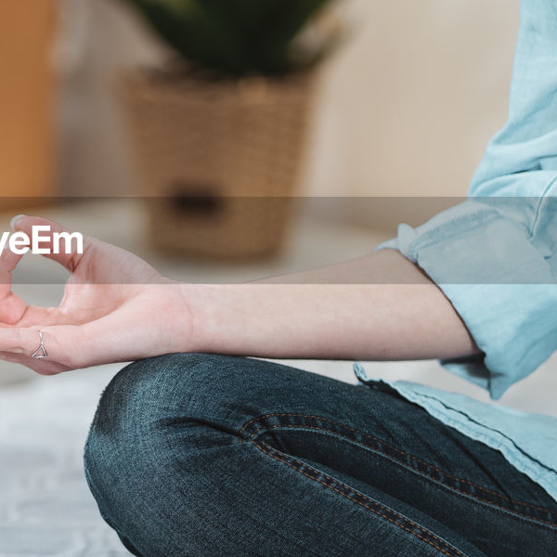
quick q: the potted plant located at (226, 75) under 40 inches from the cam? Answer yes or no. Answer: no
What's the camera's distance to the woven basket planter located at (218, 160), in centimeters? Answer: 202.1
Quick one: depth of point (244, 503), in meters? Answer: 1.070
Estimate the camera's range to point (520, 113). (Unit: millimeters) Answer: 1196
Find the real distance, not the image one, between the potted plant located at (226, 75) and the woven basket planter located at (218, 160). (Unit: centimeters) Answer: 8.5
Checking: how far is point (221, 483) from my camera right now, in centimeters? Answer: 106.9
